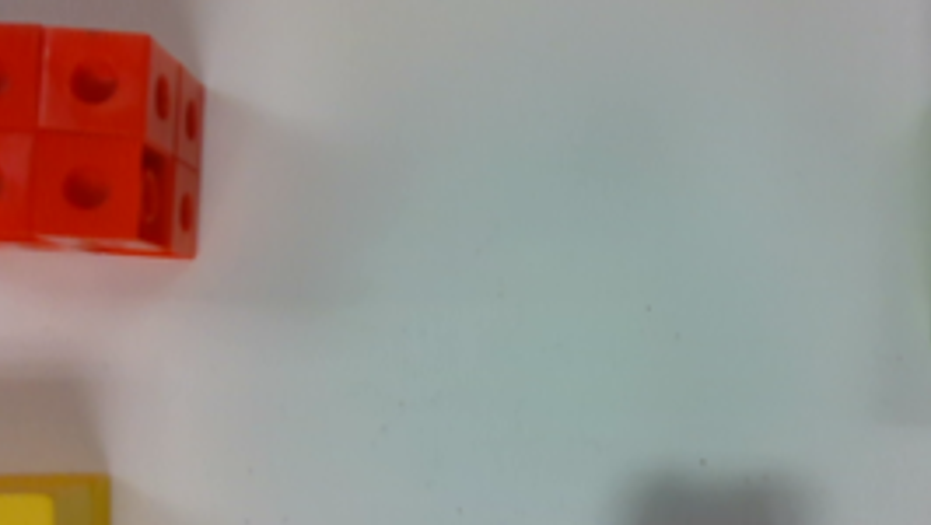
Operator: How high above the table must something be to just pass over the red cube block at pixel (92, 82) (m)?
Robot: It reaches 0.036 m.
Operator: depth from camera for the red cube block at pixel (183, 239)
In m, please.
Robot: It's about 0.224 m away.
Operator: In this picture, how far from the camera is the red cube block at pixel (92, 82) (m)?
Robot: It's about 0.200 m away.
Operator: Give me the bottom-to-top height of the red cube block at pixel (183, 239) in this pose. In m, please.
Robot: I'd say 0.016 m.
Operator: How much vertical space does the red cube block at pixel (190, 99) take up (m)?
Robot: I'd say 0.016 m.
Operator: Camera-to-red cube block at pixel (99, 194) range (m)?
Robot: It's 0.199 m away.
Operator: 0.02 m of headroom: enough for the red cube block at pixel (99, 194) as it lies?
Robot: No
